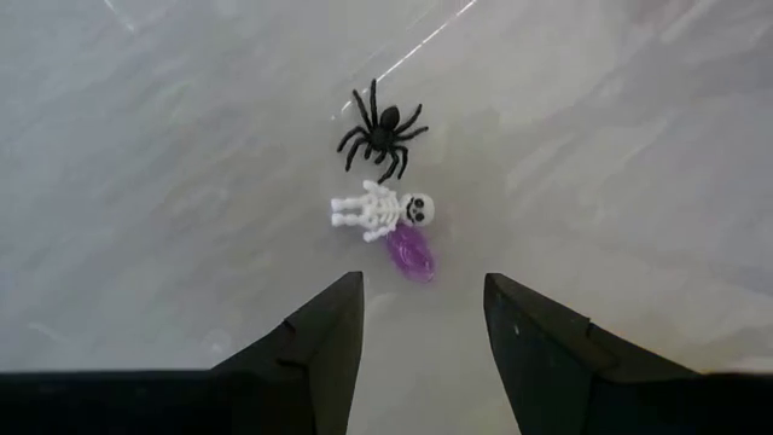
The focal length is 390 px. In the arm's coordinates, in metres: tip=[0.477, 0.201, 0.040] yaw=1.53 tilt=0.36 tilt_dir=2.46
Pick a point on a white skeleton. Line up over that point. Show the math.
White skeleton: pixel (384, 210)
Spot straight below the gripper: (396, 267)
Error right in the picture ≈ -0.007 m
Error up in the picture ≈ 0.022 m
Picture right, in the arm's axes = (cos(yaw), sin(yaw)) = (cos(1.53), sin(1.53)) = (0.041, 0.999)
Picture up, in the arm's axes = (-sin(yaw), cos(yaw)) = (-0.999, 0.041)
Move = error right × picture right + error up × picture up = -0.007 × (0.041, 0.999) + 0.022 × (-0.999, 0.041) = (-0.022, -0.006) m
New position = tip + move = (0.477, 0.201) + (-0.022, -0.006) = (0.455, 0.195) m
Distance to move = √((-0.022)² + (-0.006)²) = 0.023 m
Lined up to begin with (within 0.02 m)? 0.023 ≥ 0.02, so no
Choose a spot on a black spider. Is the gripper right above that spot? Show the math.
Black spider: pixel (382, 137)
Spot straight below the gripper: (396, 267)
Error right in the picture ≈ -0.007 m
Error up in the picture ≈ 0.047 m
Picture right, in the arm's axes = (cos(yaw), sin(yaw)) = (cos(1.53), sin(1.53)) = (0.041, 0.999)
Picture up, in the arm's axes = (-sin(yaw), cos(yaw)) = (-0.999, 0.041)
Move = error right × picture right + error up × picture up = -0.007 × (0.041, 0.999) + 0.047 × (-0.999, 0.041) = (-0.047, -0.005) m
New position = tip + move = (0.477, 0.201) + (-0.047, -0.005) = (0.430, 0.196) m
Distance to move = √((-0.047)² + (-0.005)²) = 0.047 m
Lined up (within 0.02 m)? 0.047 ≥ 0.02, so no
